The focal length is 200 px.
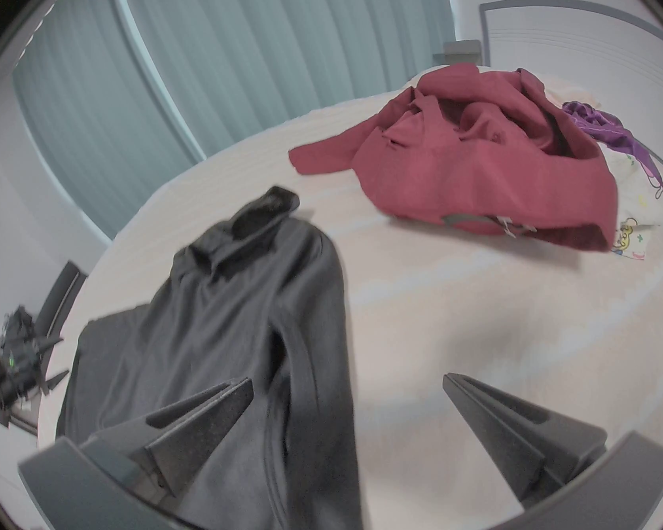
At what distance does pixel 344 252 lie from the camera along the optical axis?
0.546 feet

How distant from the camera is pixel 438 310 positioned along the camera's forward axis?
11.2cm

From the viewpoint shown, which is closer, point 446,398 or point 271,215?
point 446,398

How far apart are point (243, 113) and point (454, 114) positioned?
4.374 feet

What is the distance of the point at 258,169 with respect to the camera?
40.7cm

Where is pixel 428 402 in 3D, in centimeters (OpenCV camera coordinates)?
(4.7, 6.7, 8.2)

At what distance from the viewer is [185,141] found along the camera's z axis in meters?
1.085

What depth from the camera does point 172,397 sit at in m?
0.118

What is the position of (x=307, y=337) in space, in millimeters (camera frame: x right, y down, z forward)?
(-14, 42, 117)

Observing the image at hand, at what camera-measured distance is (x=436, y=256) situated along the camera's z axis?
0.136 meters

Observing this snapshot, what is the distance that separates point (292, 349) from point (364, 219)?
13.0cm

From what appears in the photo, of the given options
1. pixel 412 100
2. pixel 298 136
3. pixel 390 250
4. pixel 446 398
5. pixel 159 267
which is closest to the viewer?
pixel 446 398

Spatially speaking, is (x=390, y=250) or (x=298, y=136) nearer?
(x=390, y=250)

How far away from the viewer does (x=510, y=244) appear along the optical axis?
12.1 centimetres

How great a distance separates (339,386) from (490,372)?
80mm

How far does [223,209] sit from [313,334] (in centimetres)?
30.0

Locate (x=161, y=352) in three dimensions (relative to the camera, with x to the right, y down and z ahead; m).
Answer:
(-0.163, 0.080, 0.151)

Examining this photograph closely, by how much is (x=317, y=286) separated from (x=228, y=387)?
0.078 m

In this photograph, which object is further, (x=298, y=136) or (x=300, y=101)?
(x=300, y=101)

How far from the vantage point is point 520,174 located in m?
0.075

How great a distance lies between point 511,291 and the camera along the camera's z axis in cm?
10.1

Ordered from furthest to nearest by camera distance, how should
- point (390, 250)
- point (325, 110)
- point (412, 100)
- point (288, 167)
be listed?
point (325, 110)
point (288, 167)
point (412, 100)
point (390, 250)

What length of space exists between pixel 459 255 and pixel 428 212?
0.131ft
